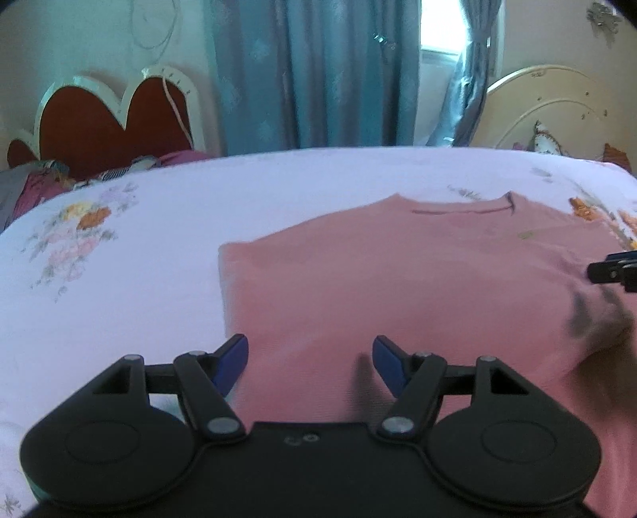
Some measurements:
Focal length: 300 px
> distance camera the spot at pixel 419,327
0.185 meters
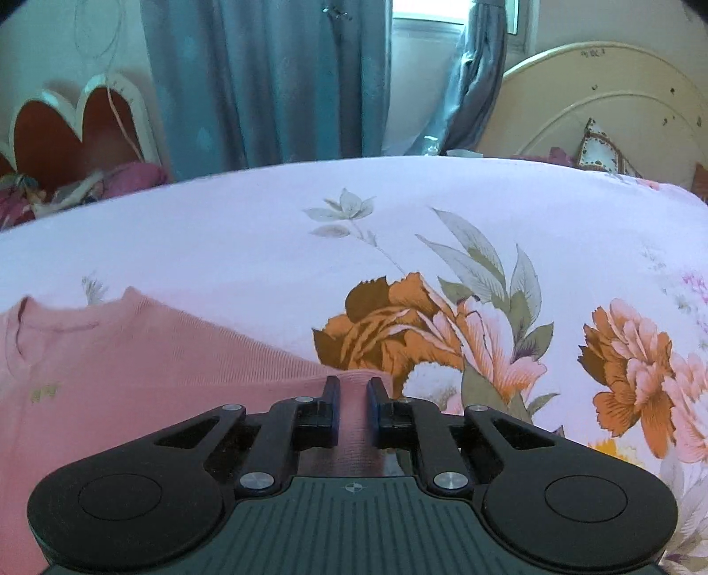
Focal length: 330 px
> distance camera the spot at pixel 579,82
0.760 meters
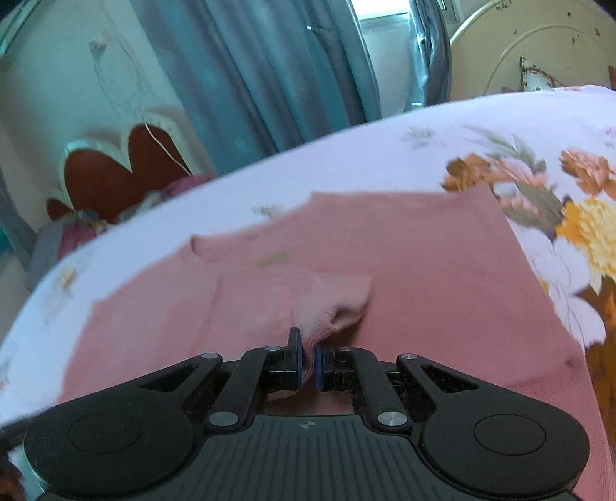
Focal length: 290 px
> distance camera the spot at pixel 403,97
1.083 meters
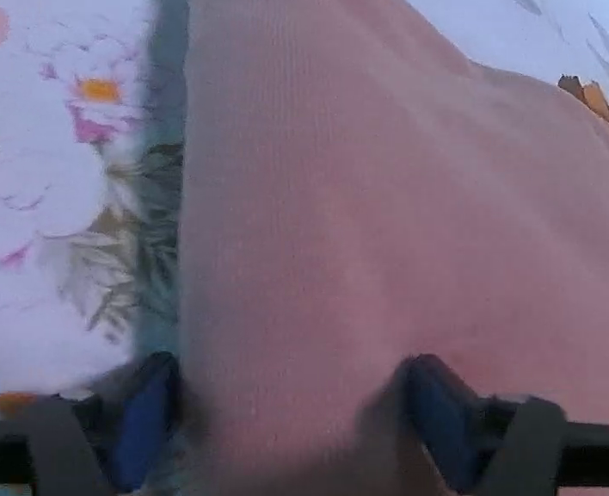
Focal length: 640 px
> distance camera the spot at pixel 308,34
0.165 meters
